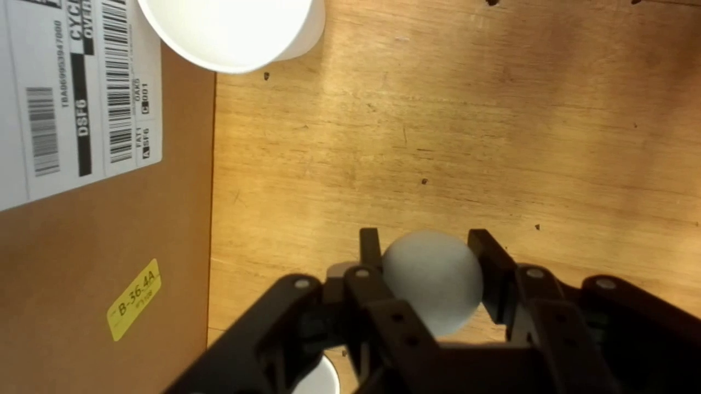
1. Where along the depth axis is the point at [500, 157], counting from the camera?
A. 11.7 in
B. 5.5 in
A. 11.7 in
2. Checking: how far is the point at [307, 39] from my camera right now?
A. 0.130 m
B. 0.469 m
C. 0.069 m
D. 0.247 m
D. 0.247 m
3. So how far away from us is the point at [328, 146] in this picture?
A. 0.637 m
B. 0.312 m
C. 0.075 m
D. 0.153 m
B. 0.312 m
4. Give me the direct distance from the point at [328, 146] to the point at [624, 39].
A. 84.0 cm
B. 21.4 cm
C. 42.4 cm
B. 21.4 cm
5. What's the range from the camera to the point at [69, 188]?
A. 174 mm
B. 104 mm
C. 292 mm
A. 174 mm
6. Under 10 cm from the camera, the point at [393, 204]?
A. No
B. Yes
A. No
